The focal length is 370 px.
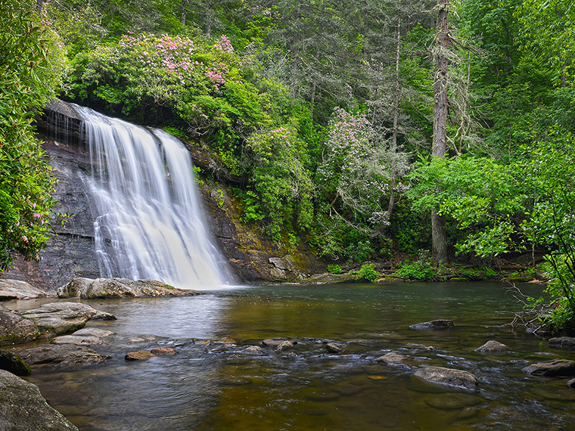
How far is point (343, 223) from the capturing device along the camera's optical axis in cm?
2152

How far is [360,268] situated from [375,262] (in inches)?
65.6

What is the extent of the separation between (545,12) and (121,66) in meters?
16.7

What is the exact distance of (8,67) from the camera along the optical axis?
169 inches

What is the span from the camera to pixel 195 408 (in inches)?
116

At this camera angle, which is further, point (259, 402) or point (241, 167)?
point (241, 167)

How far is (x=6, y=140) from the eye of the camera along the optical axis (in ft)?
13.8

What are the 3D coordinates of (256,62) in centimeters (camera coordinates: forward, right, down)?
(2136, -179, -895)

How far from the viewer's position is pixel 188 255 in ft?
46.6

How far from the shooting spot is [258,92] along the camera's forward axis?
20233 mm

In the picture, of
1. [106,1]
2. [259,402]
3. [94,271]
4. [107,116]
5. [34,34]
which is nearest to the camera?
[259,402]

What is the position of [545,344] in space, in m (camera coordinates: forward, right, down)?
(4.97, 3.48, 1.74)

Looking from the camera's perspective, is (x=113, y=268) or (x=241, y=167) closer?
(x=113, y=268)

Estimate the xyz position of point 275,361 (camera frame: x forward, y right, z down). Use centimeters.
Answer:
(426, -15, 170)

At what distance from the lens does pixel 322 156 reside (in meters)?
21.4

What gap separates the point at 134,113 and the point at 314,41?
461 inches

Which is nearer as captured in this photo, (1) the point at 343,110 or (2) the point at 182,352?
(2) the point at 182,352

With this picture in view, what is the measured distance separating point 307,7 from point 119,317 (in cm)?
2265

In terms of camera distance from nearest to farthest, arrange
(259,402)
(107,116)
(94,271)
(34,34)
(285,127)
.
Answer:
1. (259,402)
2. (34,34)
3. (94,271)
4. (107,116)
5. (285,127)

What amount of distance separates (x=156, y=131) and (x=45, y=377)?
610 inches

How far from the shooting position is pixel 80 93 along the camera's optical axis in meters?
17.5

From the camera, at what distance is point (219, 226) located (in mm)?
16590

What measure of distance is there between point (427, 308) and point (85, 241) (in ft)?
34.4
